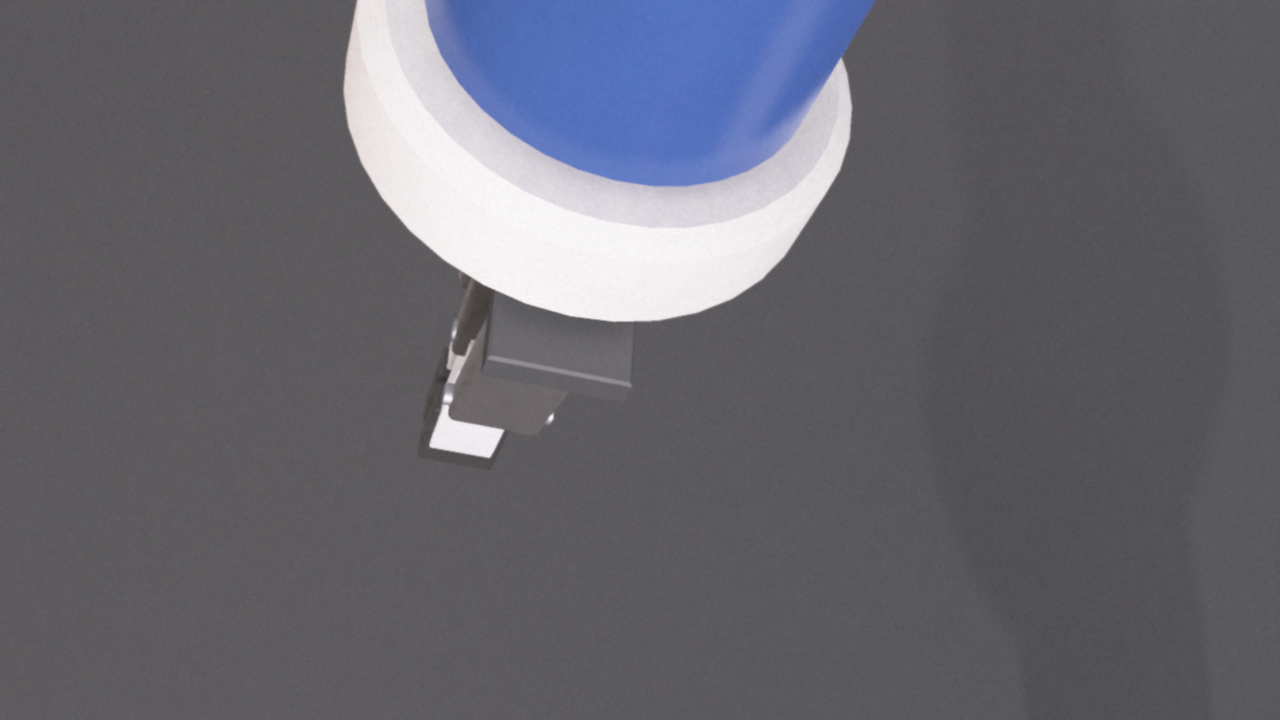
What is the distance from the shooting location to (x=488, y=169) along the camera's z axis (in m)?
0.218

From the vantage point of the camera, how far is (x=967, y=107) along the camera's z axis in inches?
32.55

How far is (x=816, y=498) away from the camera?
2.347ft

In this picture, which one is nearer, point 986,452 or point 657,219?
point 657,219

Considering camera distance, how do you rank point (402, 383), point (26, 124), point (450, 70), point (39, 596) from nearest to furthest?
point (450, 70) → point (39, 596) → point (402, 383) → point (26, 124)

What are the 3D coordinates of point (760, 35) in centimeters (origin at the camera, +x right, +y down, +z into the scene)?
(1.6, -4.2, 19.5)

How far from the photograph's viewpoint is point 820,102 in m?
0.244

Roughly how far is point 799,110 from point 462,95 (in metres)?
0.050

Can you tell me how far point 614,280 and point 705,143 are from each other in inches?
1.02

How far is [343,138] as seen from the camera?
0.810m

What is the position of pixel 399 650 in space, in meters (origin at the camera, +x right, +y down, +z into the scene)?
(-0.109, 0.131, 0.677)

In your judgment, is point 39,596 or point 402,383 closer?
point 39,596

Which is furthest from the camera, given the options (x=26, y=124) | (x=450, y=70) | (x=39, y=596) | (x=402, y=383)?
(x=26, y=124)

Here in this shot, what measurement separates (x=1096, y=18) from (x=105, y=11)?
0.565 metres

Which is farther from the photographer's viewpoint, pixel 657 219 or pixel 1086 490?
pixel 1086 490

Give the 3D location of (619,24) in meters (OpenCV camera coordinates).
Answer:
(-0.003, -0.043, 0.194)

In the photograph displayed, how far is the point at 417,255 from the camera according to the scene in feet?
2.546

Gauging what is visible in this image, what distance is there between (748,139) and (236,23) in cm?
69.3

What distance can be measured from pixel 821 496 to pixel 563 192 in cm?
51.4

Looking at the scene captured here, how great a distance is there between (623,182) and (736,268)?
0.024 m

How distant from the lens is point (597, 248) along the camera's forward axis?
220 millimetres

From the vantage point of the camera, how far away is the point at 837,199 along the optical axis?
79.7 cm

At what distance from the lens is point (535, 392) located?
0.274 metres
